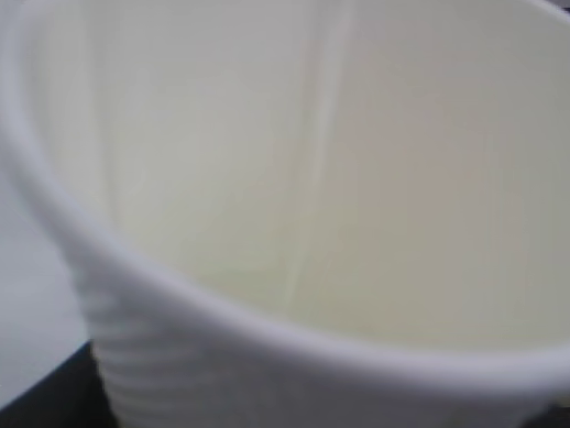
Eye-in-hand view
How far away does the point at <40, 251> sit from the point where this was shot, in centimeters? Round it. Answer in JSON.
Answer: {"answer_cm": 28}
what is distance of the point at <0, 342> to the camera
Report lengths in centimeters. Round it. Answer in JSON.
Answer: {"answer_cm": 24}
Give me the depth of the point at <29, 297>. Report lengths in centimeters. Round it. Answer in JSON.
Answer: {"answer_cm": 26}
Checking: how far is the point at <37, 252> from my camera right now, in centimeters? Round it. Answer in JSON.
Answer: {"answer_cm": 28}
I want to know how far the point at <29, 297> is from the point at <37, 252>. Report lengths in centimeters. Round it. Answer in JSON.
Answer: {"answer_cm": 3}
